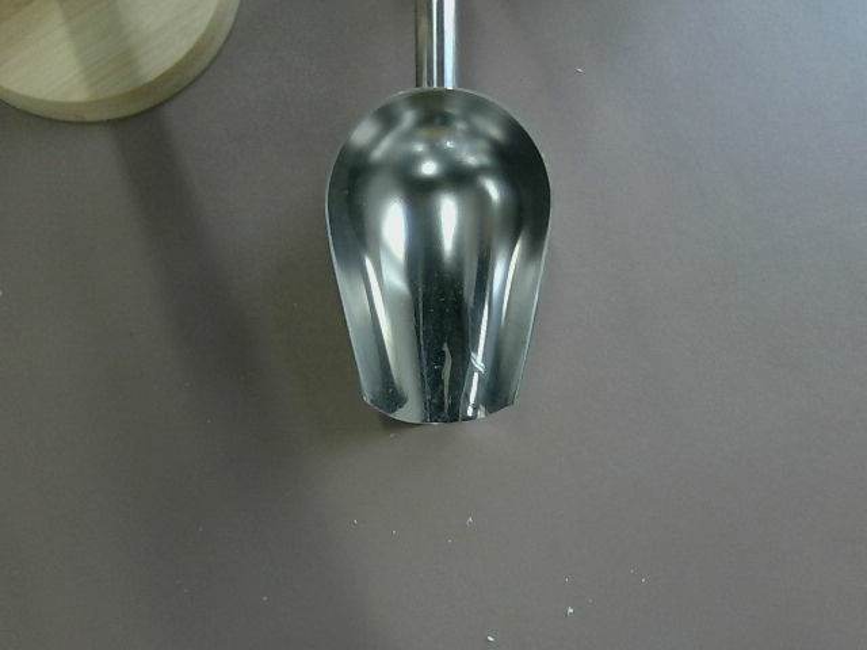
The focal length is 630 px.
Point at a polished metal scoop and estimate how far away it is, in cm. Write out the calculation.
Location: (436, 259)
Edge pixels: (327, 211), (549, 211)
Apparent size = 549 − 327 = 222 px
True size ≈ 9.5 cm
Depth = focal length × true size / apparent size = 630 × 9.5 / 222 = 27.0 cm
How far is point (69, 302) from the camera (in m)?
0.298
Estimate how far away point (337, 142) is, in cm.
30.9
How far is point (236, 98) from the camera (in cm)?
30.8
